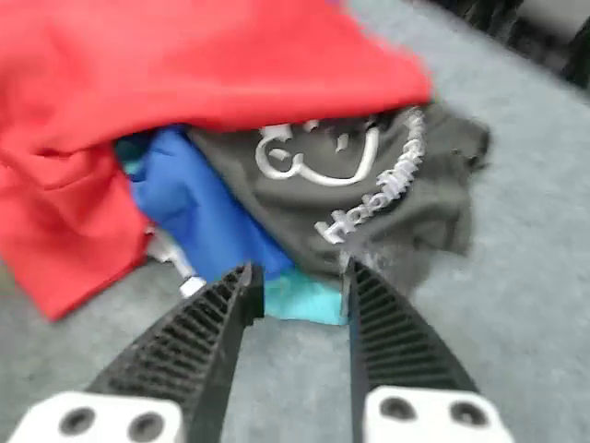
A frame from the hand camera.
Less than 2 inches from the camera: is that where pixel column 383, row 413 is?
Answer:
nope
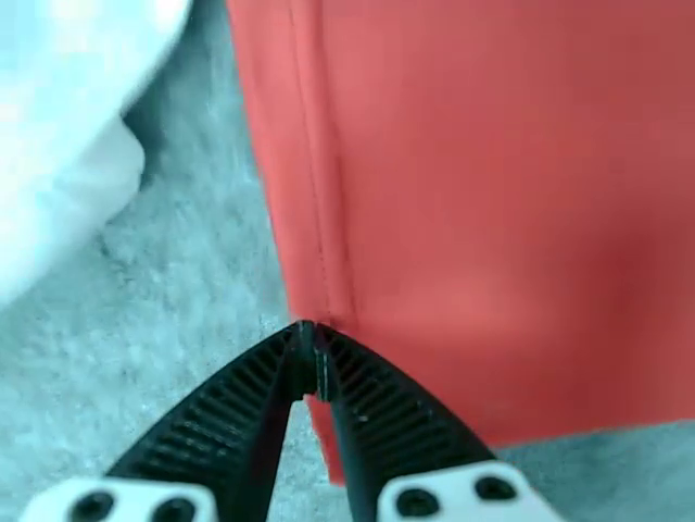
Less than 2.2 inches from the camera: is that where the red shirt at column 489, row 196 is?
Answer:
nope
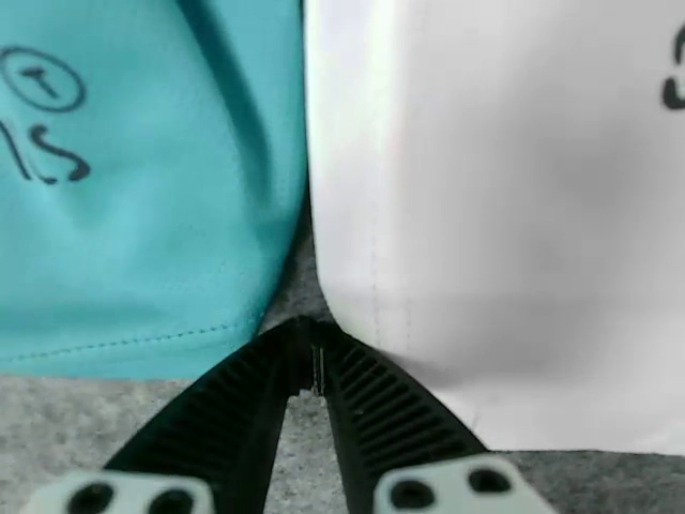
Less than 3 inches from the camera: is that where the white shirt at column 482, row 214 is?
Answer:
nope
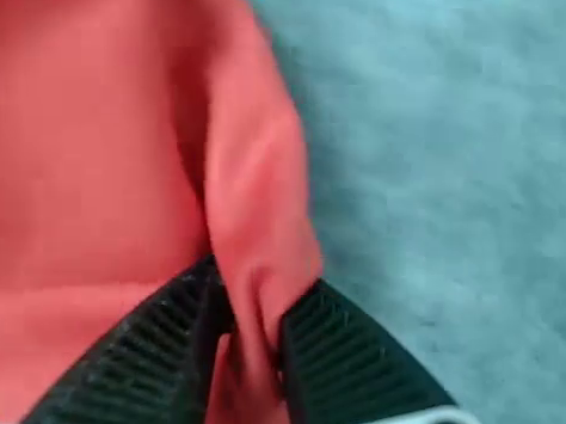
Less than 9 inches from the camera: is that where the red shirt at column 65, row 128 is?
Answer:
yep
